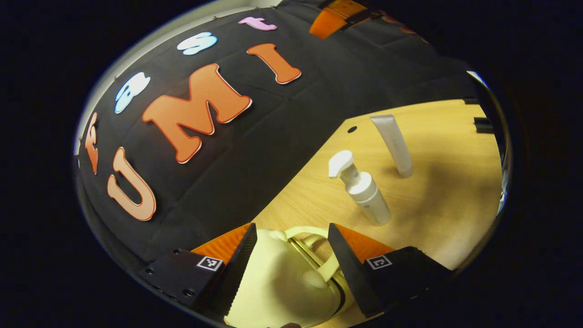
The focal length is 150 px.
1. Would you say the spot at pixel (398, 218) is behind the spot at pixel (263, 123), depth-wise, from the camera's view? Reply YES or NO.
NO.
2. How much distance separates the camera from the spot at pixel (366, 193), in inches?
Around 6.8 inches.
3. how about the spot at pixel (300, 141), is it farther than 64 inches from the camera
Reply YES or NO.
NO.
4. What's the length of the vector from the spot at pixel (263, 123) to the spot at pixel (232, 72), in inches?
Estimated: 11.8 inches.
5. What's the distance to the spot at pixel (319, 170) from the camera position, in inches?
Looks like 22.9 inches.
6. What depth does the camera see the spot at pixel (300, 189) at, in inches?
Close to 22.3 inches.
